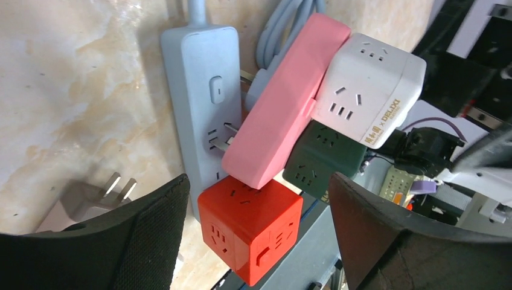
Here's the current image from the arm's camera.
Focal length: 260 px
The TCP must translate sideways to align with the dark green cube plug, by 5 centimetres right.
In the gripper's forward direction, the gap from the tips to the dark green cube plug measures 5 centimetres.
